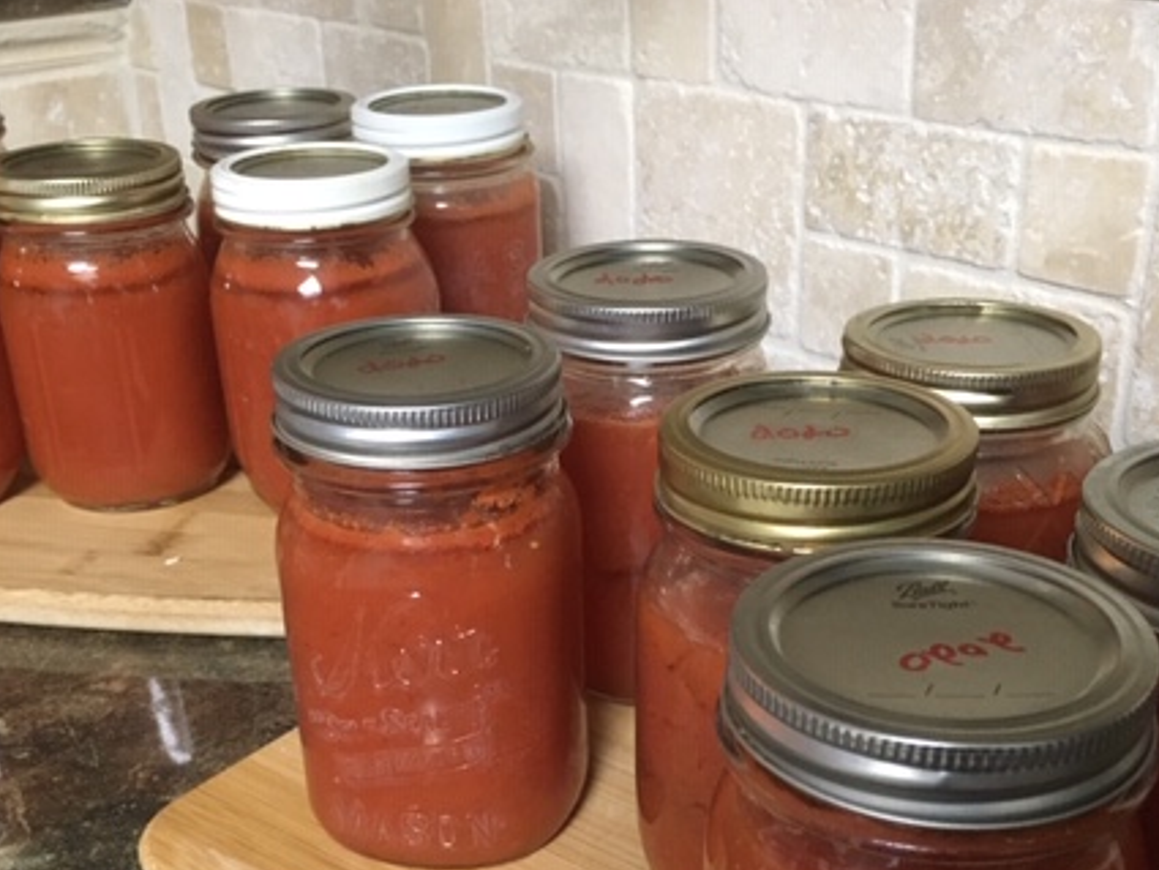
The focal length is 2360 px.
How far off is the silver metal jar lid at (944,683) from whoever took this picture, in inches? Just the number. 15.8
Please, the length of the silver metal jar lid at (944,683), in inches? Just the number. 2.8
